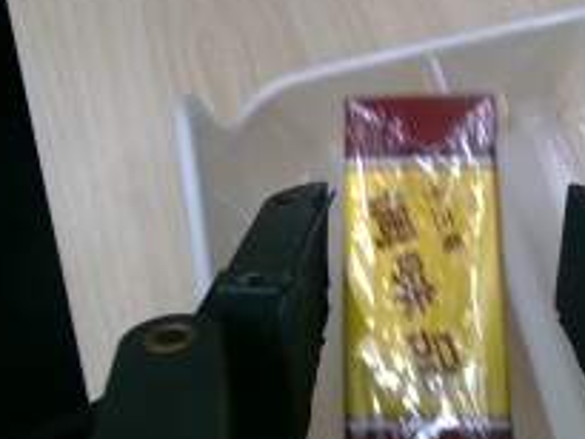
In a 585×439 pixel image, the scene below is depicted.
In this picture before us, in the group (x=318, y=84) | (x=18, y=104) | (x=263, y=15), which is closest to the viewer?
(x=318, y=84)

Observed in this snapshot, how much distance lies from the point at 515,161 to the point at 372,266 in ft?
0.486

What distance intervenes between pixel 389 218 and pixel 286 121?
117 mm

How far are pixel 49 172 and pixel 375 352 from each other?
0.190m

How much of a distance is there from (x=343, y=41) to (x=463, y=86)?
0.203 feet

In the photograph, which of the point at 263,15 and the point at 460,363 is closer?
the point at 460,363

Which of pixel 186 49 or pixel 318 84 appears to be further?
pixel 186 49

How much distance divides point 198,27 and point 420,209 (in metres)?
0.190

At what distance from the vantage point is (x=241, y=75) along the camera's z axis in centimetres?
24.1

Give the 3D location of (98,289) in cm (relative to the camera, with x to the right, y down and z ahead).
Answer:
(-6.5, 2.4, 22.6)

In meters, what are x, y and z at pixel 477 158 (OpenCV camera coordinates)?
(0.026, -0.009, 0.083)

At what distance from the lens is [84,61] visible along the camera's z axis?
0.252 meters

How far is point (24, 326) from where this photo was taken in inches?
13.08

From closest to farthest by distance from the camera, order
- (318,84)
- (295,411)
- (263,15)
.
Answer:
(295,411) → (318,84) → (263,15)

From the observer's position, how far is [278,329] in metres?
0.074

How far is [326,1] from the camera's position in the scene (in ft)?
0.803

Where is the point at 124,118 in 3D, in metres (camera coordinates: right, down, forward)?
(-0.062, -0.038, 0.243)

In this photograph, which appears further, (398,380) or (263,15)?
(263,15)

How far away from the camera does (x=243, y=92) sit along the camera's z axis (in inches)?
9.40

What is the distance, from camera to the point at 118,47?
252 mm

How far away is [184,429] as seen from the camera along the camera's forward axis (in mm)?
57

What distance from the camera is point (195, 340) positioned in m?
0.069
